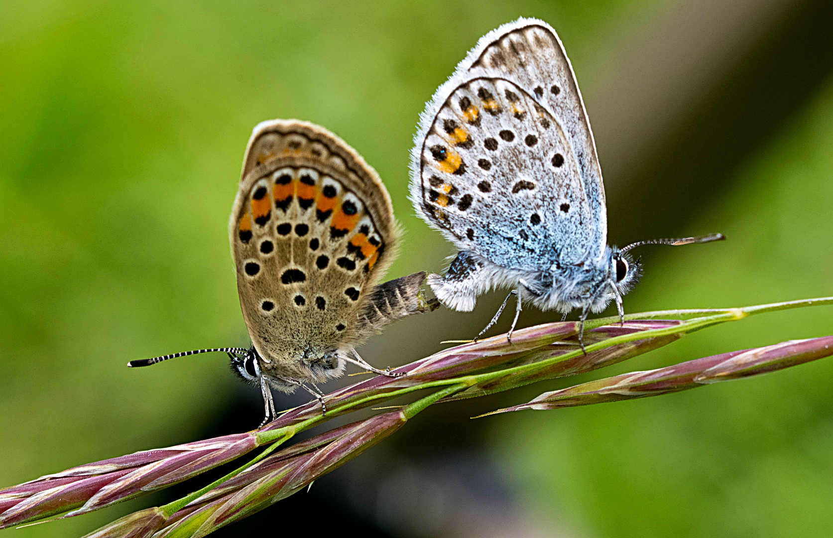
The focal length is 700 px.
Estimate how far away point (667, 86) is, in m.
0.04
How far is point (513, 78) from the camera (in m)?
0.04
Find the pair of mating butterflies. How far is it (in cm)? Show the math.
Location: (459, 189)
Edge pixels: (130, 364), (592, 139)
Span in the image = sqrt((592 - 130)^2 + (364 - 139)^2) = 514 px
Physical span ≈ 2.7 cm
Distance = focal length * physical span / span in the image = 700 * 2.7 / 514 = 3.7 cm
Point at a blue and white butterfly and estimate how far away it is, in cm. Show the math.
Location: (518, 181)
Edge pixels: (481, 38), (580, 336)
Span in the image = sqrt((580 - 481)^2 + (336 - 38)^2) = 314 px
Physical span ≈ 1.6 cm
Distance = focal length * physical span / span in the image = 700 * 1.6 / 314 = 3.6 cm
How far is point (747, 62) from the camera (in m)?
0.04
